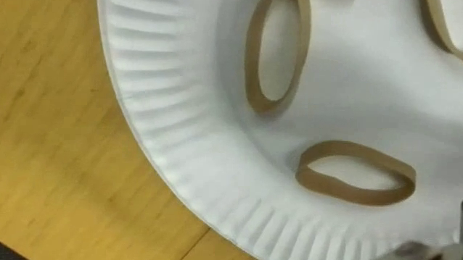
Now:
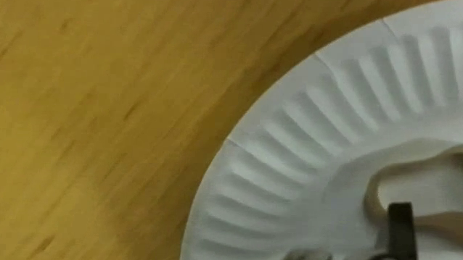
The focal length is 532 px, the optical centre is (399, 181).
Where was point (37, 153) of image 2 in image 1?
out of view
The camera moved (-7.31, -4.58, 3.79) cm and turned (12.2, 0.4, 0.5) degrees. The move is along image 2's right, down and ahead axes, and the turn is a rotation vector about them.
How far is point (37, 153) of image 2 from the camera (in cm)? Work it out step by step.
In image 1: out of view, so can't triangulate
Estimated depth ≈ 19.5 cm
